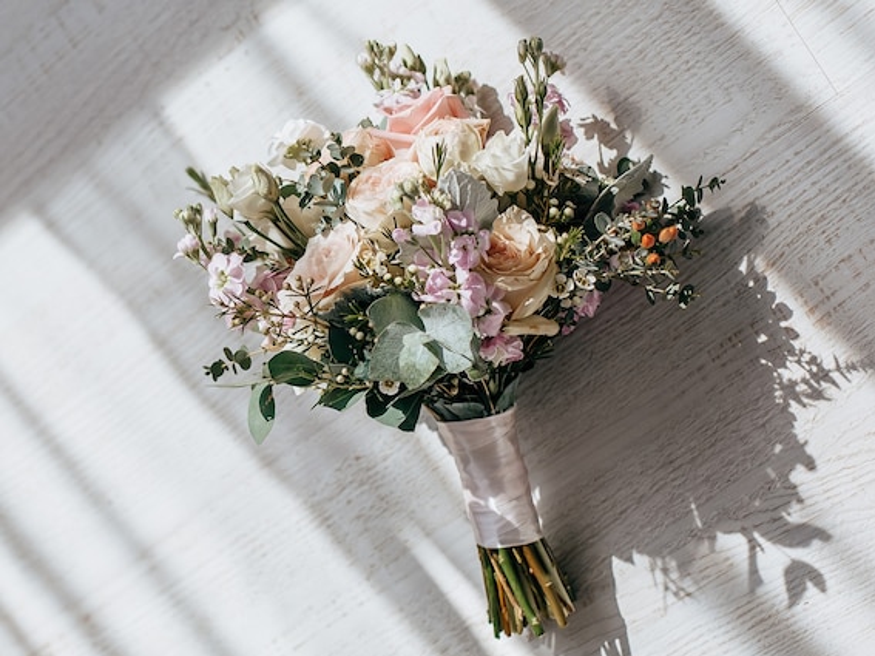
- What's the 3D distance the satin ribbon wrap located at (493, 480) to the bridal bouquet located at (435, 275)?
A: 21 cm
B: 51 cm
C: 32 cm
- A
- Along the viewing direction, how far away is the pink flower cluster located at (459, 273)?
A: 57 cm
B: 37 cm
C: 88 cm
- C
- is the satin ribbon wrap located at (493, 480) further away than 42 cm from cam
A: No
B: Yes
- B
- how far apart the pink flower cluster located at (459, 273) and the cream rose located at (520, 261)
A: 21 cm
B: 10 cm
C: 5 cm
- C
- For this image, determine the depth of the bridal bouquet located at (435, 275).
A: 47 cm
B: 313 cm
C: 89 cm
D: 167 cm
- C
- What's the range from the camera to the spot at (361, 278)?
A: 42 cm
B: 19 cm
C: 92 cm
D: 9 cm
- C
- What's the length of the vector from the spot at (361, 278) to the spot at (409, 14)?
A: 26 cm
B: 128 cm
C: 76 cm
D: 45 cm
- A
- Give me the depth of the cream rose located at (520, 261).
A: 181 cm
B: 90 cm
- B
